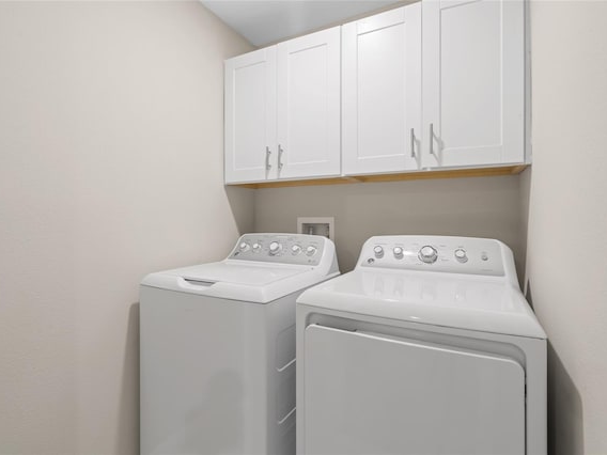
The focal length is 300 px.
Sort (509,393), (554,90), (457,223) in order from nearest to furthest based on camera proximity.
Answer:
(509,393) → (554,90) → (457,223)

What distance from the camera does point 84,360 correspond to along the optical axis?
1247 mm

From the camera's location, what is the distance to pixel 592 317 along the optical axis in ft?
1.89

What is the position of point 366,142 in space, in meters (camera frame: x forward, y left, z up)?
(1.50, -0.32, 0.43)

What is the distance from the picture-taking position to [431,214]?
1.69 metres

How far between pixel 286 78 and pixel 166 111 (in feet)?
2.21

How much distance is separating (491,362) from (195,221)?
1530mm

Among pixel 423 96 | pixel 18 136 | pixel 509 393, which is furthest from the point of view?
pixel 423 96

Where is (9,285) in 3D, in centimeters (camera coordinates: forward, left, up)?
(104, 98, -19)

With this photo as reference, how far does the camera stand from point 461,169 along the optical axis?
4.34 feet

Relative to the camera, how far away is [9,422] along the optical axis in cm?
103

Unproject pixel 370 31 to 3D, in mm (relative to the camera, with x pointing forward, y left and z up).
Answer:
(1477, -333, 969)

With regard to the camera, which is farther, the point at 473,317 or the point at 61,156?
the point at 61,156

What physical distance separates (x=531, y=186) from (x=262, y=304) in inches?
44.7

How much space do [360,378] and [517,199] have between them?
4.12 feet

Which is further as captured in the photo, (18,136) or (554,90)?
(18,136)

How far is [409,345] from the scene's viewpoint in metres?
0.82

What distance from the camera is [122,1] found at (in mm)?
1363

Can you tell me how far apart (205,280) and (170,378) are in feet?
1.46

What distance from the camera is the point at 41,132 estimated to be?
111 cm

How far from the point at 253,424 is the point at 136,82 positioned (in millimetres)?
1538

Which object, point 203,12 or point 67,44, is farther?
point 203,12

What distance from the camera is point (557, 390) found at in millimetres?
857
